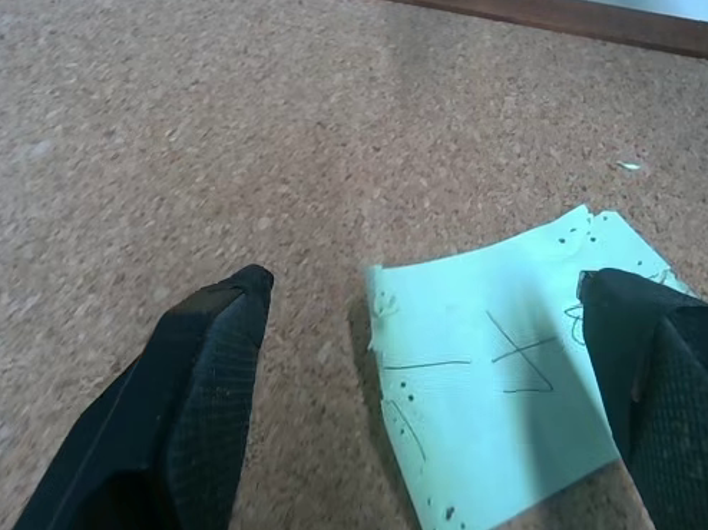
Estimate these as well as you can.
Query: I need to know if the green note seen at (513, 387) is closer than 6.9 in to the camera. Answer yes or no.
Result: yes
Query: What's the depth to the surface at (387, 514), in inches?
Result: 3.9 in
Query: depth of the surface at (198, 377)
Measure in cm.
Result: 7.5 cm
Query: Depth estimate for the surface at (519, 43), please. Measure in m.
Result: 0.176 m
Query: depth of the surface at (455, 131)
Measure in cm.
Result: 15.3 cm
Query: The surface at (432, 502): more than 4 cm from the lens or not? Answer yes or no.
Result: yes
